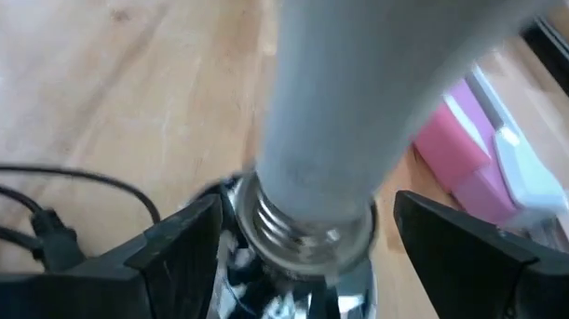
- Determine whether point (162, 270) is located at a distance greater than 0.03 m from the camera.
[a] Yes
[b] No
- a
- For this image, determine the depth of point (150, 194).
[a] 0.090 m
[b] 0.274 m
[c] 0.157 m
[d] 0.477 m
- c
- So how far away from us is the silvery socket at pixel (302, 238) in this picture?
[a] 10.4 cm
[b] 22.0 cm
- a
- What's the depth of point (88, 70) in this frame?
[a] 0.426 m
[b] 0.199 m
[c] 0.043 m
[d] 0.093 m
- b
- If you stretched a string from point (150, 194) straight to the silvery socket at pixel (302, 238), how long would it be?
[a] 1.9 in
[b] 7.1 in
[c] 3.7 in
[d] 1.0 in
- c
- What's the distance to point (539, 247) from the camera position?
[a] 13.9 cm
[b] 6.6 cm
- b
